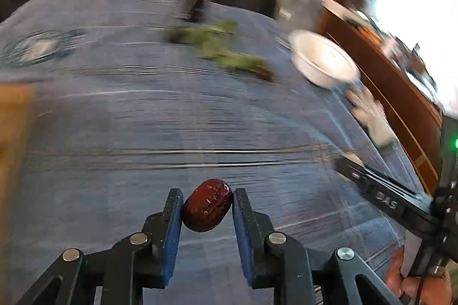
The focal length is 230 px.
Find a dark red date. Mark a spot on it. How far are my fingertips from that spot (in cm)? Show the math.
Where the fingertips would meet: at (207, 195), depth ~ 13.1 cm
Dark red date: at (209, 201), depth ~ 10.5 cm
Forward = object depth - fingertip depth = 10.5 - 13.1 = -2.6 cm
Right of the fingertips ~ 0.1 cm
Down from the fingertips ~ -0.4 cm
Distance = sqrt(forward**2 + right**2 + down**2) = sqrt((-2.6)**2 + 0.1**2 + (-0.4)**2) = 2.6 cm
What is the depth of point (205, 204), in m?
0.10
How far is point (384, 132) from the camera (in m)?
0.32
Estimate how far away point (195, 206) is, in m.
0.10
